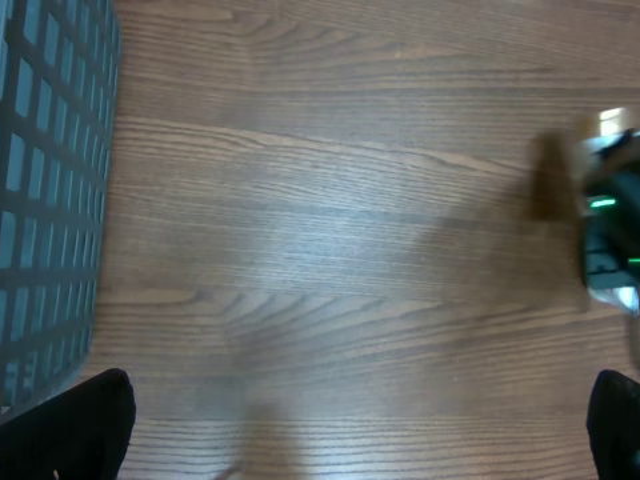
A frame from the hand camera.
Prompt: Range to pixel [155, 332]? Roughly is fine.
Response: About 42 centimeters from the camera.

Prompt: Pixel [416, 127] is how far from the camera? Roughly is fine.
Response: I'd say 47 centimeters.

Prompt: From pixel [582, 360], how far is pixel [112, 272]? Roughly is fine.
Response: About 51 centimeters.

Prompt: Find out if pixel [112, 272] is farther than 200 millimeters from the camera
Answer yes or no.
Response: yes

